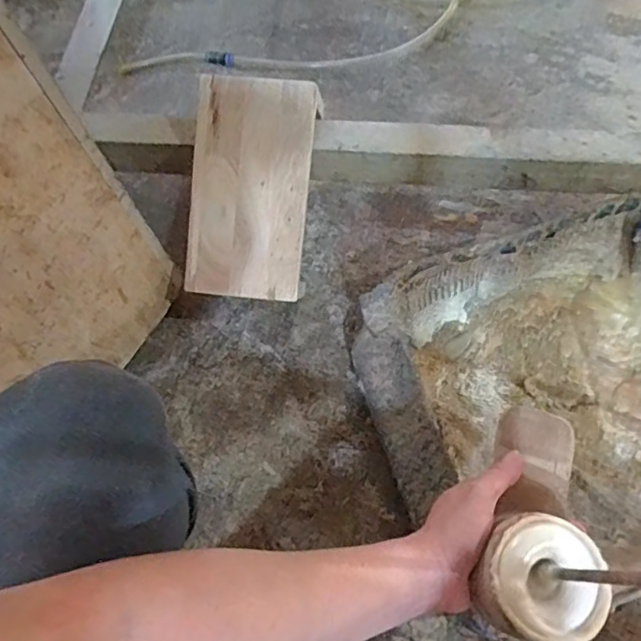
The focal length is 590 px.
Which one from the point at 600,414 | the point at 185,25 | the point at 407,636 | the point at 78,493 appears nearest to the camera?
the point at 78,493

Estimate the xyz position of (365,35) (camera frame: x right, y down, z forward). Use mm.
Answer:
(77, -488, 1003)

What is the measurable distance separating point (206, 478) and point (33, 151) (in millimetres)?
388

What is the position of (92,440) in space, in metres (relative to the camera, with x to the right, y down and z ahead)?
(-0.124, 0.065, 0.319)

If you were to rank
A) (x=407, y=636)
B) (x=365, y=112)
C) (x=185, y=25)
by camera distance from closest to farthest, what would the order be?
(x=407, y=636), (x=365, y=112), (x=185, y=25)

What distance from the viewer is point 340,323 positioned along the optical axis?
757 millimetres

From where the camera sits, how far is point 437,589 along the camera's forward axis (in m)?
0.391

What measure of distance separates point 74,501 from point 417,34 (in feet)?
3.120

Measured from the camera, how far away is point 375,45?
0.995 meters

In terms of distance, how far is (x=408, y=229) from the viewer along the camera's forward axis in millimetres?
821

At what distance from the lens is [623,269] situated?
709 mm

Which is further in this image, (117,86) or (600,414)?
(117,86)

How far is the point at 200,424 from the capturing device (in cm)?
69.7

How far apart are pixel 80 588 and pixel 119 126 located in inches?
22.48

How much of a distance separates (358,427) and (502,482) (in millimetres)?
279

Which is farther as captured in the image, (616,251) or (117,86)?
(117,86)

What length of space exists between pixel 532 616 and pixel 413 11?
3.187 ft

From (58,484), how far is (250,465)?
0.382 m

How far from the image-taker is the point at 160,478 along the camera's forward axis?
34.8 centimetres

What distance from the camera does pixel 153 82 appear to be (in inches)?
38.01

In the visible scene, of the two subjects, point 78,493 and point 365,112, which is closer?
point 78,493

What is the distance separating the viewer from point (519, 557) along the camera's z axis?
38.3 cm

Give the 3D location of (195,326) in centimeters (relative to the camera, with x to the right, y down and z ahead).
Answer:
(-16.2, 0.8, 75.9)
